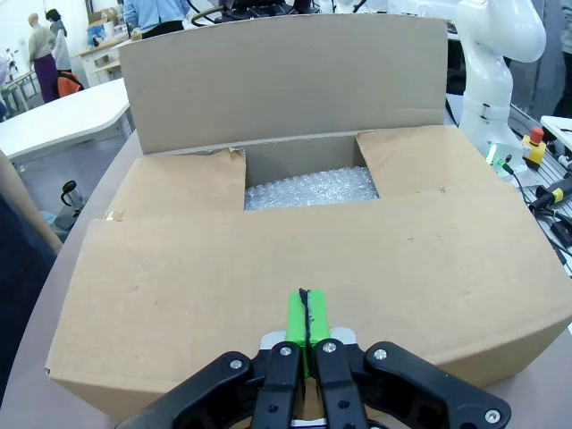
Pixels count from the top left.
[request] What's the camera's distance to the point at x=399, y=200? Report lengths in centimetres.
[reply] 21.2
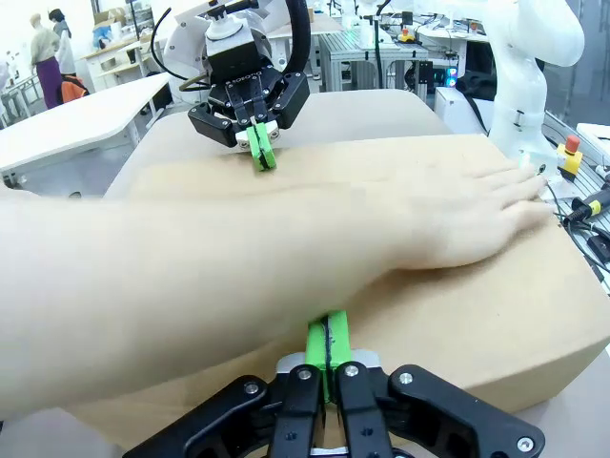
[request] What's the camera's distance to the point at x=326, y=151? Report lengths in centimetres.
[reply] 30.9
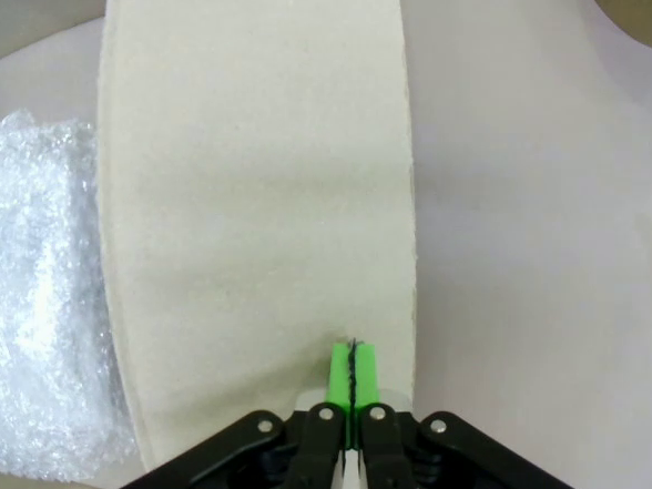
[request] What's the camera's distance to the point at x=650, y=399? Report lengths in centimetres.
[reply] 21.0
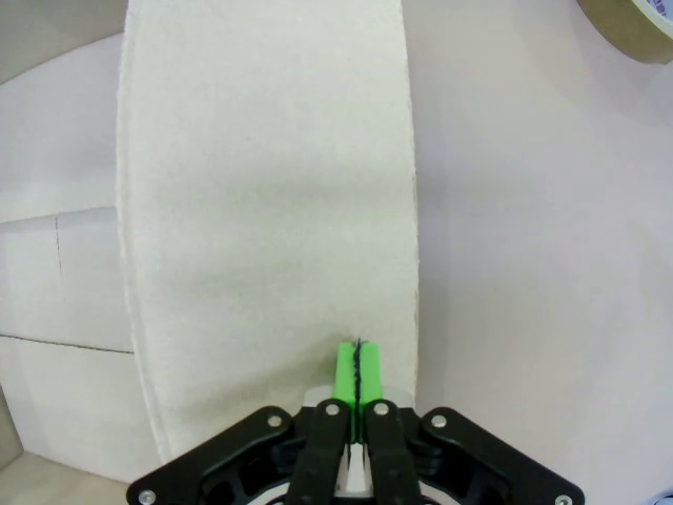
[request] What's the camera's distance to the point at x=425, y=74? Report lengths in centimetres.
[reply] 19.6
